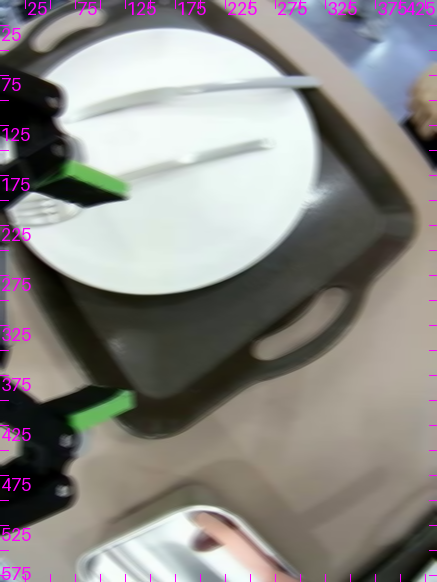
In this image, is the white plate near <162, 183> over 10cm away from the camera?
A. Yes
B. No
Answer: A. Yes
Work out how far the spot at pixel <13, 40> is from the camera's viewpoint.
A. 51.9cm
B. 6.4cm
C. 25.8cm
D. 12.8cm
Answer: C. 25.8cm
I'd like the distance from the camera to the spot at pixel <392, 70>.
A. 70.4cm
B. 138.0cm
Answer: B. 138.0cm
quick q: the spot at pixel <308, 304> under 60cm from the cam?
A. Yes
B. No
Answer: A. Yes
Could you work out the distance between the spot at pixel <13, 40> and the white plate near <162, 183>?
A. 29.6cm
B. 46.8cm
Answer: A. 29.6cm
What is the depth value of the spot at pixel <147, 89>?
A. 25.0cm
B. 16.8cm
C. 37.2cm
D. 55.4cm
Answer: A. 25.0cm
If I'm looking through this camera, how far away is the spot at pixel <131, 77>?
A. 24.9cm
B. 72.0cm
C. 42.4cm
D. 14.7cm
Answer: A. 24.9cm
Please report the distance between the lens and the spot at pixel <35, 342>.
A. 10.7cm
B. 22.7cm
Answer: B. 22.7cm
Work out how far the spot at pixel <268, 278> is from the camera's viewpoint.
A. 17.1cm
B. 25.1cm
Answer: B. 25.1cm
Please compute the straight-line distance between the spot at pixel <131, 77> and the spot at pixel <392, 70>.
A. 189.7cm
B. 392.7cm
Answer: A. 189.7cm
